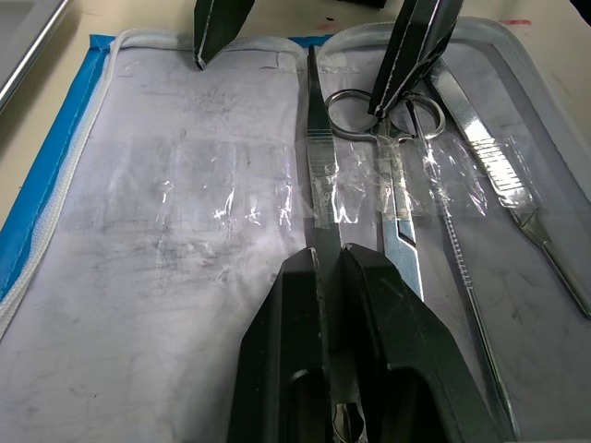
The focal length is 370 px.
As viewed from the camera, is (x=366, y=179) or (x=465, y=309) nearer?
(x=465, y=309)

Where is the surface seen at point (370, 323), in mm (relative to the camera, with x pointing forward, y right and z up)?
(65, 13, -19)

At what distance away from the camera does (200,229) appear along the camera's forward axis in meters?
0.104

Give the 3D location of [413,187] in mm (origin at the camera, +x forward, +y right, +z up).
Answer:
(115, 37, 10)

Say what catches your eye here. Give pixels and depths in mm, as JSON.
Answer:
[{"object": "slim grey metal tweezers", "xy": [319, 176], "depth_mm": 116}, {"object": "opened blue surgical instrument pack", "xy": [186, 222], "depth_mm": 105}, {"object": "scalpel", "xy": [503, 176], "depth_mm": 117}]

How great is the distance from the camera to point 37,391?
0.272 ft

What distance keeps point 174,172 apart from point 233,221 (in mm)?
28

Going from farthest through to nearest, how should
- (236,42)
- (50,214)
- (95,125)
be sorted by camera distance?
(236,42), (95,125), (50,214)

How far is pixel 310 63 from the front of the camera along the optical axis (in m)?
0.150

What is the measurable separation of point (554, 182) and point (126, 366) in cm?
13.5

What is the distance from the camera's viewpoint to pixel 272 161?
0.395 ft

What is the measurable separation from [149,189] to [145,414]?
6.2 centimetres

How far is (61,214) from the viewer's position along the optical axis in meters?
0.107

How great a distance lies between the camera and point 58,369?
0.085 meters

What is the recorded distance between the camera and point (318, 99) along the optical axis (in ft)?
0.446

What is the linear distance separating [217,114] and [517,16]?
157 mm

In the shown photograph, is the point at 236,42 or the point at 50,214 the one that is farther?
the point at 236,42

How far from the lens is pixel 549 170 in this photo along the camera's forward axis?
11.9 cm
